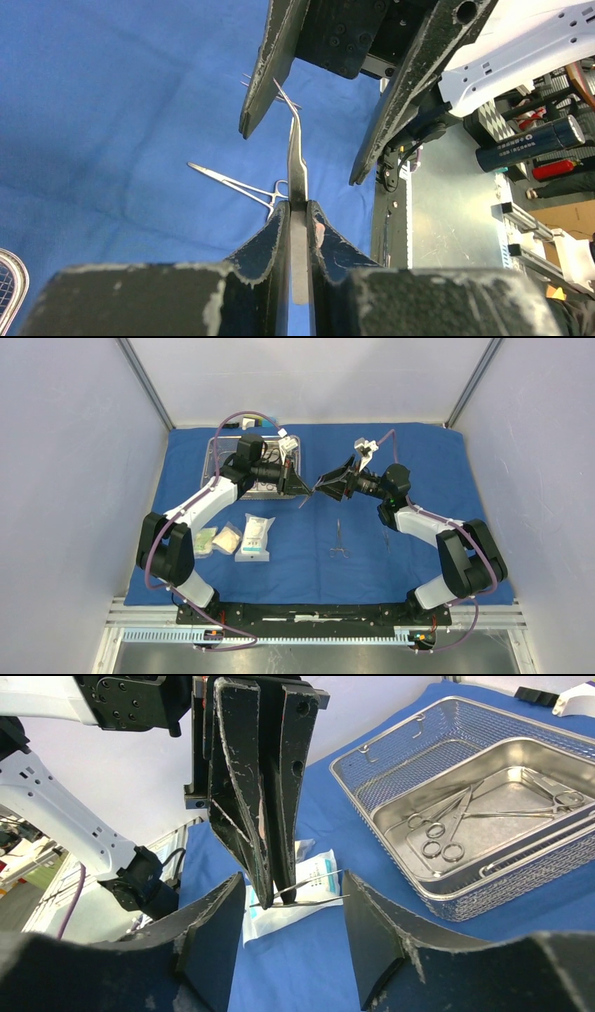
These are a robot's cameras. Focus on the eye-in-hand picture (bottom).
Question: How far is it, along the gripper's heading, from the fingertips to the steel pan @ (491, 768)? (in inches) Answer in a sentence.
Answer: The approach-axis offset between the TCP and the steel pan @ (491, 768) is 11.0 in.

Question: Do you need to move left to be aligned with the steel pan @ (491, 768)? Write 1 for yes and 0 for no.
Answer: 0

